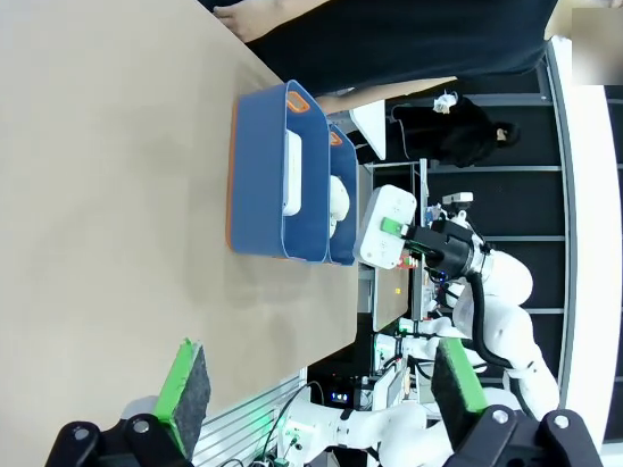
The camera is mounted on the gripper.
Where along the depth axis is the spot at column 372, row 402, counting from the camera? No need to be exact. 2199 millimeters
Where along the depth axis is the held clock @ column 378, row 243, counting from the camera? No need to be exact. 659 millimeters
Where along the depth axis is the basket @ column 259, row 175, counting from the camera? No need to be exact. 584 millimeters
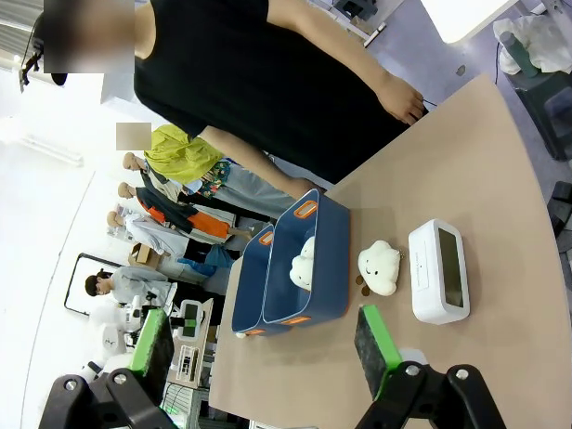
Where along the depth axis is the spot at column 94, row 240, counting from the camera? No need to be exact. 4926 millimeters
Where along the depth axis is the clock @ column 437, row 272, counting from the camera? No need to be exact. 395 millimeters
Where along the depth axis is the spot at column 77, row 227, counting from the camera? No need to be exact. 4827 millimeters
